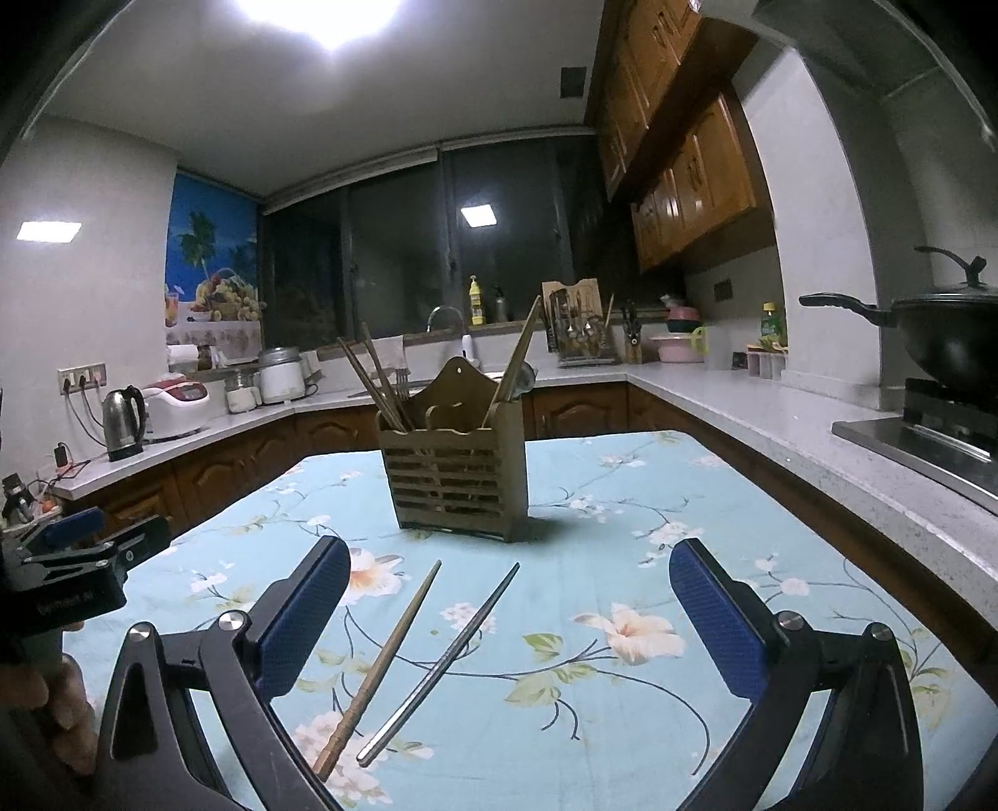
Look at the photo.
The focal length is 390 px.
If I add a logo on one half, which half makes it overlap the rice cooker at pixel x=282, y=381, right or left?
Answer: left
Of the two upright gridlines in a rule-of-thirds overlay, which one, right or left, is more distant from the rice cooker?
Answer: right
